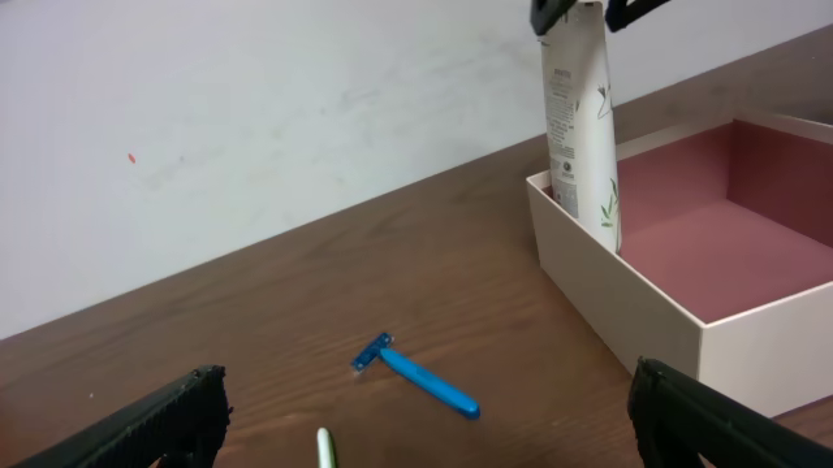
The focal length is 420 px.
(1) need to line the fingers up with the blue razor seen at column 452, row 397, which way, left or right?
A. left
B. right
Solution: B
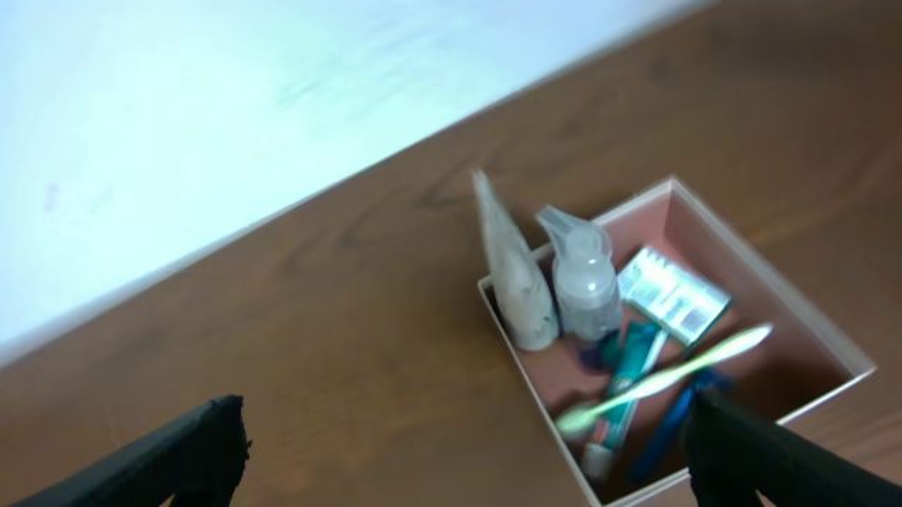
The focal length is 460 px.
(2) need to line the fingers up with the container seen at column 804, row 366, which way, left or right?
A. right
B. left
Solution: A
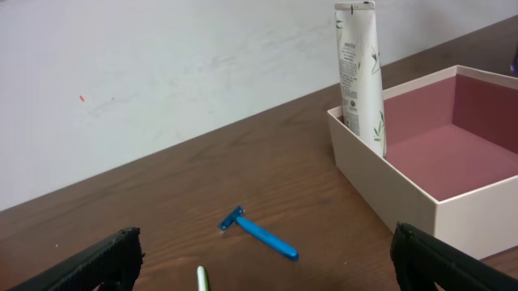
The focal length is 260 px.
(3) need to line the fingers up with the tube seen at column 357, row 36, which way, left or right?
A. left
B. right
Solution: B
